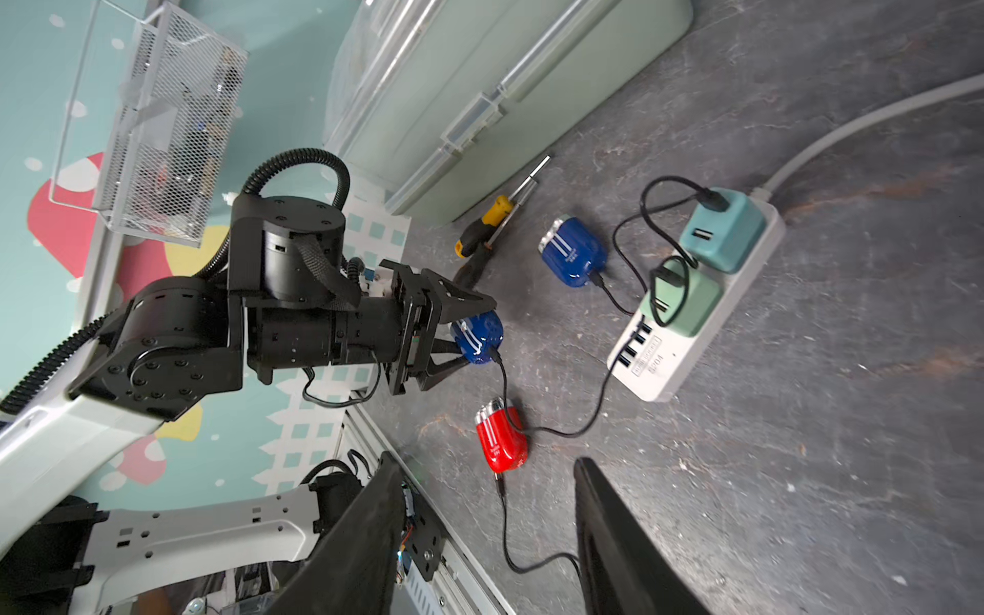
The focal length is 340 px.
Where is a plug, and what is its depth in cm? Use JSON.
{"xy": [722, 233], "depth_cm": 21.2}
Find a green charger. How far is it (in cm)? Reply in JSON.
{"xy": [705, 291], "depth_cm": 22.7}
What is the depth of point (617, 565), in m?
0.069
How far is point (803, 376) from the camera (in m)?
0.230
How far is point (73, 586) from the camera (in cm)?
27.4
